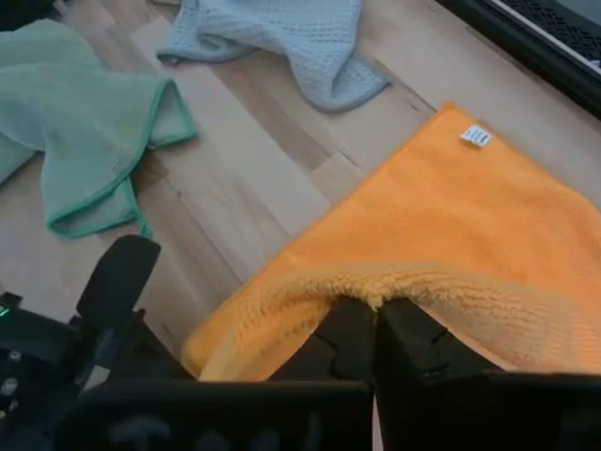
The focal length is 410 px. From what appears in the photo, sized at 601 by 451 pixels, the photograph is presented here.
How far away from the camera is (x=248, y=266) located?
332 mm

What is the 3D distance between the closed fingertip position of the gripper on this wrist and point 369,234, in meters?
0.22

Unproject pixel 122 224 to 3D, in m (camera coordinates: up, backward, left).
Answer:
(0.001, -0.364, 0.156)

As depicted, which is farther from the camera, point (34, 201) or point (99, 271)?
point (34, 201)

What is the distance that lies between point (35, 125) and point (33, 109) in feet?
0.05

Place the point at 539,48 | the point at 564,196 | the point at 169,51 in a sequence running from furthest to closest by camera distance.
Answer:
the point at 169,51
the point at 539,48
the point at 564,196

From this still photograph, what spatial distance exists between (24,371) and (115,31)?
38.7 cm

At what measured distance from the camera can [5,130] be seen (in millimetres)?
369

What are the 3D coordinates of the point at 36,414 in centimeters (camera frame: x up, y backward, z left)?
(-9.3, -20.6, 13.0)

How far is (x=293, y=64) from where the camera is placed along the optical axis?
372 millimetres

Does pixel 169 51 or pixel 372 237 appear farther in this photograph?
pixel 169 51

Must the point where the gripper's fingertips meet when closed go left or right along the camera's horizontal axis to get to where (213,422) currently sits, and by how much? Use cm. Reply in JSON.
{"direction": "left", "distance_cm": 2.4}

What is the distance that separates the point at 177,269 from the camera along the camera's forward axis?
1.116 feet

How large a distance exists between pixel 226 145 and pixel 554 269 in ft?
0.96

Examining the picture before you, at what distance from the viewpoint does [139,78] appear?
1.252ft

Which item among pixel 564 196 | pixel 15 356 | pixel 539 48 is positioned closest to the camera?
pixel 15 356

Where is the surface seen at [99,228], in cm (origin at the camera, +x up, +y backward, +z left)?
(-0.3, -36.1, 17.4)

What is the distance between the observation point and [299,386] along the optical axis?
1.39 inches

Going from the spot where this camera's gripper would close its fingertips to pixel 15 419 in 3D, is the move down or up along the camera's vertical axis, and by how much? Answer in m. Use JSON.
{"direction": "down", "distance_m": 0.072}

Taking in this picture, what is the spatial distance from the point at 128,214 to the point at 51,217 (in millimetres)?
63

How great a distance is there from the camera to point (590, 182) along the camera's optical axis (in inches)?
12.39

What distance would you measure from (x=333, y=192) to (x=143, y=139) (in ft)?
0.58

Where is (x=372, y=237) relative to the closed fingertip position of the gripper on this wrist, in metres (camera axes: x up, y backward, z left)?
(0.010, -0.217, -0.042)

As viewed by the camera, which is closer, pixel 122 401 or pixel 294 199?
pixel 122 401

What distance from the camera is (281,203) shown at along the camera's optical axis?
1.146 feet

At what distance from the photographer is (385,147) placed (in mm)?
355

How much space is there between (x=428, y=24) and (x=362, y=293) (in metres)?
0.39
